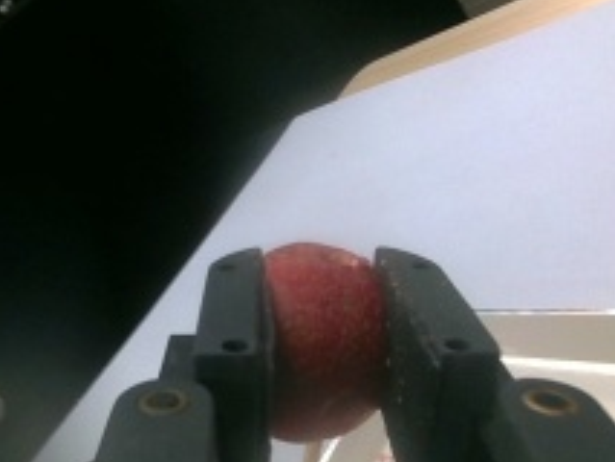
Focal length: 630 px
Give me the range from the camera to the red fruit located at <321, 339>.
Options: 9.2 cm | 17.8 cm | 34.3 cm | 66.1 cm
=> 9.2 cm
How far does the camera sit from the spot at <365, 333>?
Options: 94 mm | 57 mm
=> 94 mm
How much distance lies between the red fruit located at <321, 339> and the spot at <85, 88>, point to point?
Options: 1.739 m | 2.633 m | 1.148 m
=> 1.148 m
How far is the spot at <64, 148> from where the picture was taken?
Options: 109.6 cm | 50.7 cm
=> 109.6 cm
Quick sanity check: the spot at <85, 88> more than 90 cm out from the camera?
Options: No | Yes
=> Yes
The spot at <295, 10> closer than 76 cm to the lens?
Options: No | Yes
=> No
